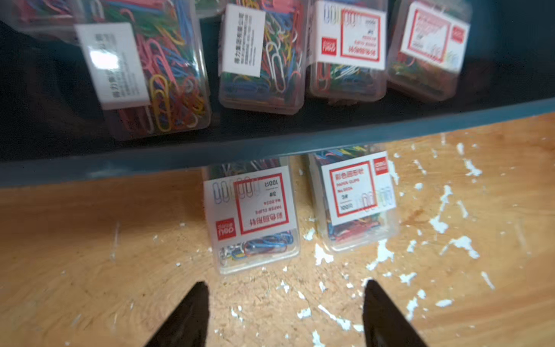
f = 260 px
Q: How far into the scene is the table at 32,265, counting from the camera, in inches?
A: 6.0
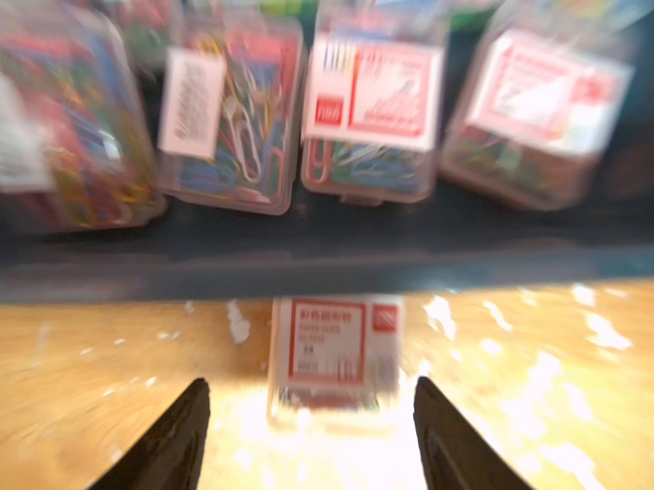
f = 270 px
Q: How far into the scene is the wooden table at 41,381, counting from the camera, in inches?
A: 4.9
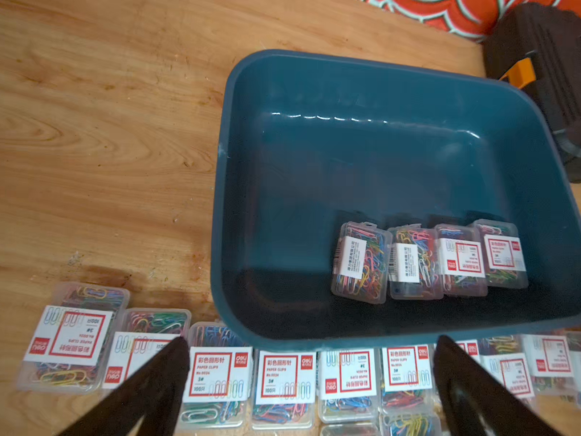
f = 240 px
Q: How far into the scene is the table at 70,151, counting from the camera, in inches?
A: 10.3
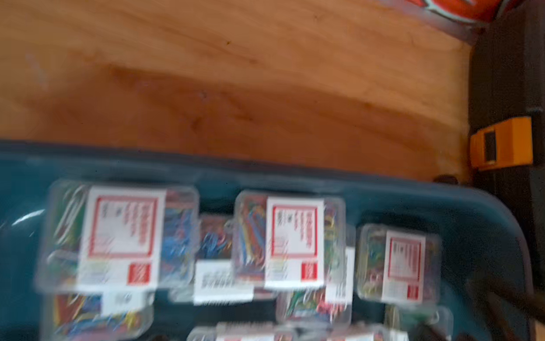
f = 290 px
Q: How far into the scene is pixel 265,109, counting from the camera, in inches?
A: 9.4
